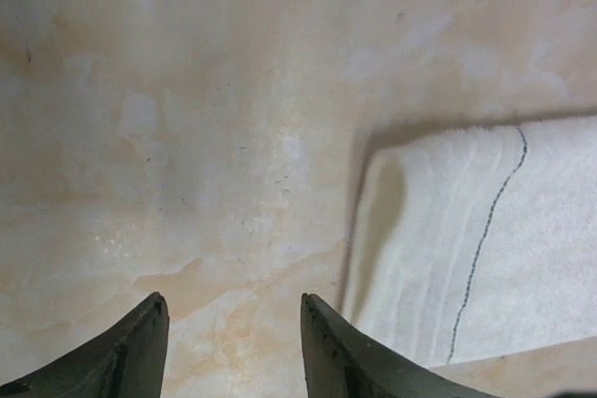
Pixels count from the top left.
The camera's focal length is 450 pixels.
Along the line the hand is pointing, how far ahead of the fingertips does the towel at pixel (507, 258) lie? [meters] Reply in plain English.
The towel at pixel (507, 258) is 0.075 m ahead.

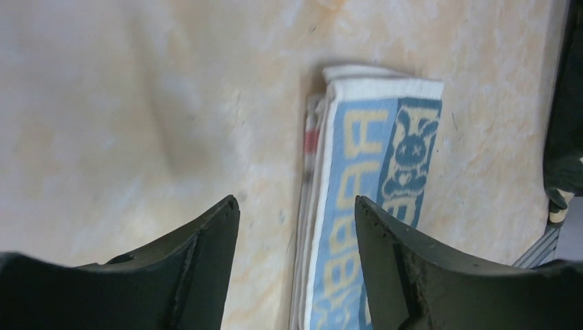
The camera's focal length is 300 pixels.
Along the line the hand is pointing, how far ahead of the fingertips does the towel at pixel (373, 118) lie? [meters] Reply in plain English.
The towel at pixel (373, 118) is 0.087 m ahead.

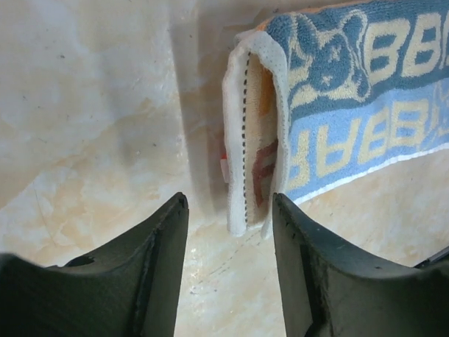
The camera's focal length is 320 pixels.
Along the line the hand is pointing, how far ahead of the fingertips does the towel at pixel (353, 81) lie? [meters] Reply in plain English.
The towel at pixel (353, 81) is 0.080 m ahead.

